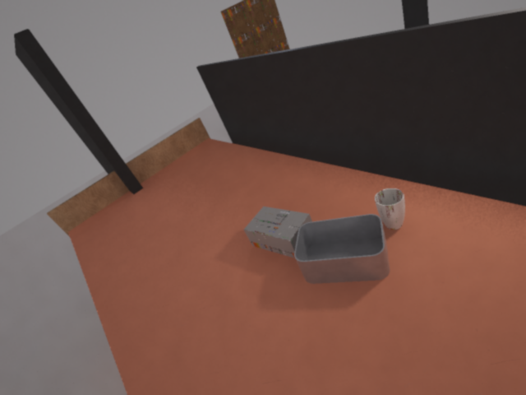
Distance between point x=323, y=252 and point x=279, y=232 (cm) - 12.7 cm
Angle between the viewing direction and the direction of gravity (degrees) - 58°
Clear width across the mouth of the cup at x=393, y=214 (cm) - 6.3 cm
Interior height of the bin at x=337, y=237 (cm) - 7.9 cm
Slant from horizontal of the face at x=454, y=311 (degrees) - 0°
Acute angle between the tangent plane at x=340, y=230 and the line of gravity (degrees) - 0°
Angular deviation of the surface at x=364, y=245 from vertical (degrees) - 90°
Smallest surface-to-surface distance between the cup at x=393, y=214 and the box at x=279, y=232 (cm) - 17.6 cm
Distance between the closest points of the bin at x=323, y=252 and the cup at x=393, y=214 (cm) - 2.4 cm
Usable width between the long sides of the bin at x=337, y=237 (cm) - 12.8 cm
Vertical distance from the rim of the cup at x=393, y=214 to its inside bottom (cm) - 8.7 cm
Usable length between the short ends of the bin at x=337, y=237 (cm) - 19.9 cm
